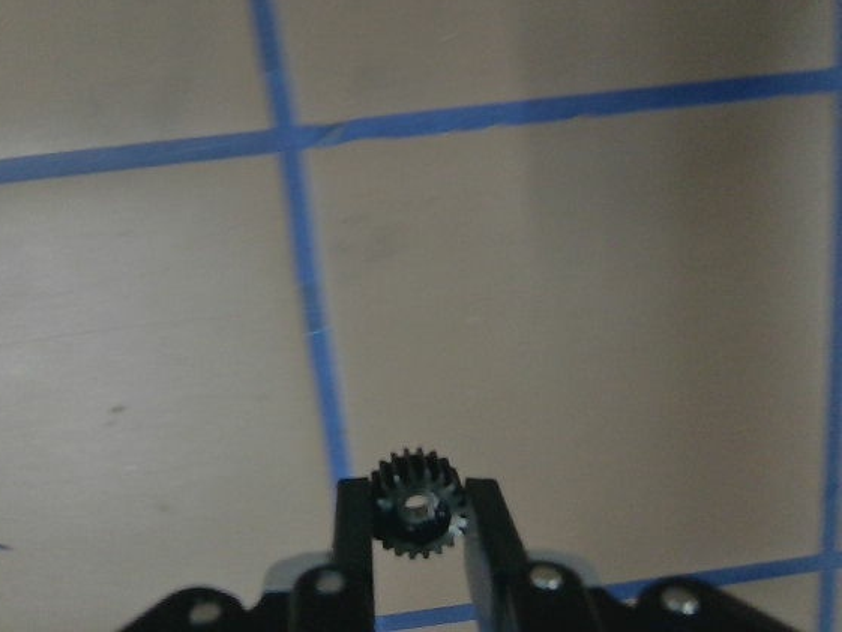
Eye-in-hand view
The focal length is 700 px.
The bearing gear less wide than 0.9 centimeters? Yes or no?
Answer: no
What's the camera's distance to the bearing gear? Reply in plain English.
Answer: Its depth is about 14.5 centimeters.
